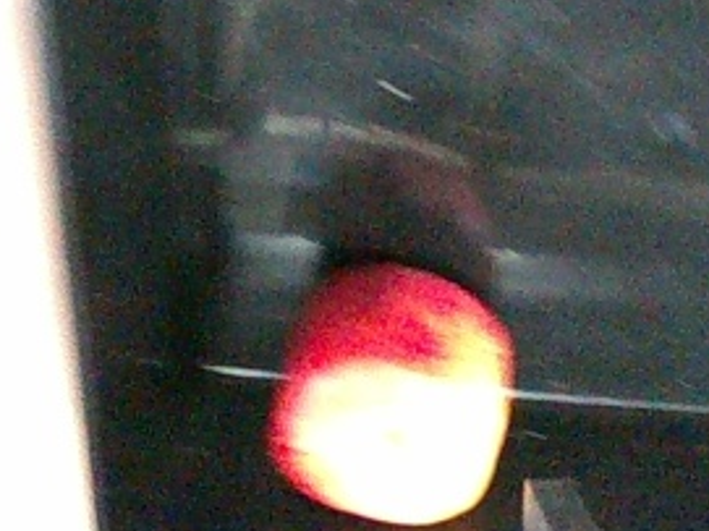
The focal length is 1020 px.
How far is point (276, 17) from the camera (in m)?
0.30
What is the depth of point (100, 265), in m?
0.25
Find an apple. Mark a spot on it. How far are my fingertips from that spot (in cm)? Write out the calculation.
Where the fingertips would meet: pixel (232, 507), depth ≈ 16.4 cm
Apple: pixel (388, 411), depth ≈ 28.9 cm
Forward = object depth - fingertip depth = 28.9 - 16.4 = 12.5 cm
Right of the fingertips ≈ 3.7 cm
Down from the fingertips ≈ 2.0 cm
Straight-line distance = √(forward² + right² + down²) = √(12.5² + 3.7² + 2.0²) = 13.2 cm
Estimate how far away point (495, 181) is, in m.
0.32
